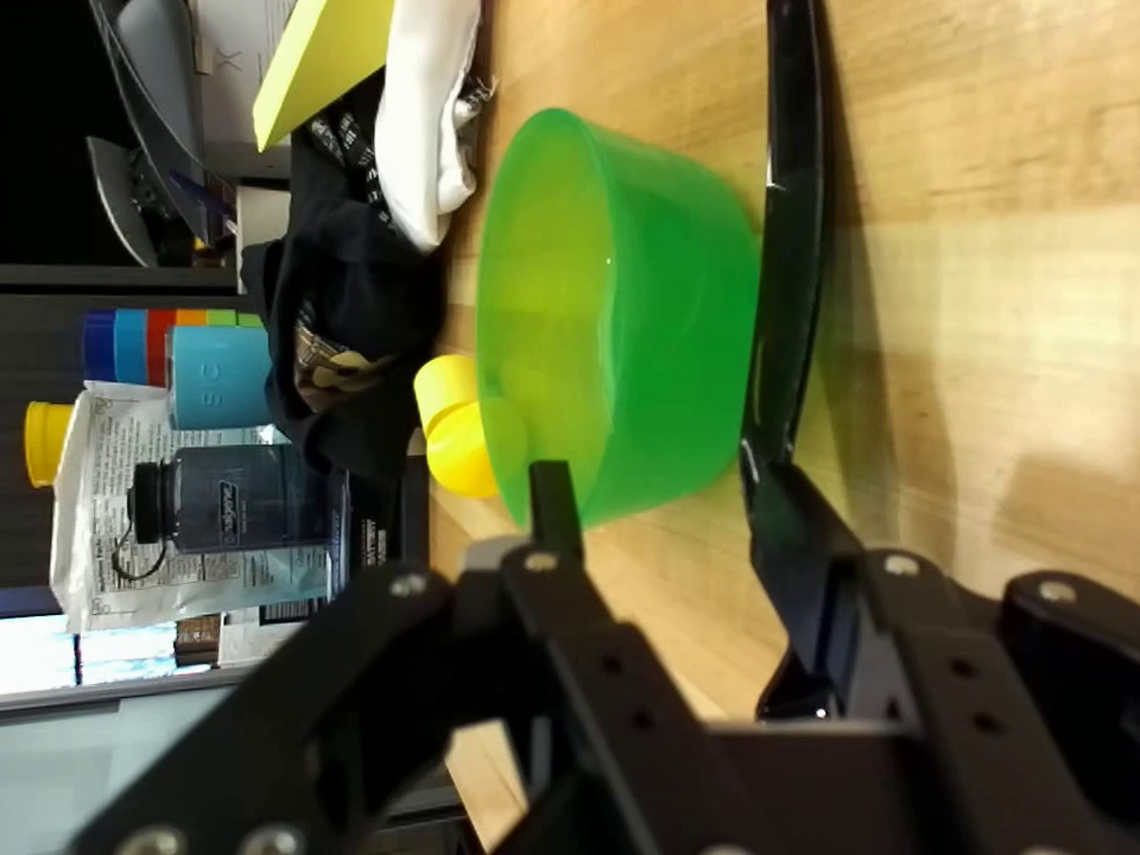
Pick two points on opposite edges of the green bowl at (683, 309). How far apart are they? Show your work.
Real size ≈ 9.7 cm
Edge pixels: (590, 529), (633, 139)
Size in the image = √((633 - 590)² + (529 - 139)²) = 392 px
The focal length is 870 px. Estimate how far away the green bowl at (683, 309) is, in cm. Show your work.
Depth = focal length × real size / size in the image = 870 × 9.7 / 392 = 21.5 cm
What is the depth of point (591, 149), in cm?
20.2
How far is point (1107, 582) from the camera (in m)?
0.139
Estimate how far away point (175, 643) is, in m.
4.478
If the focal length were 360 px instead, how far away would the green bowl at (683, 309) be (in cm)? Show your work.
Depth = focal length × real size / size in the image = 360 × 9.7 / 392 = 8.9 cm
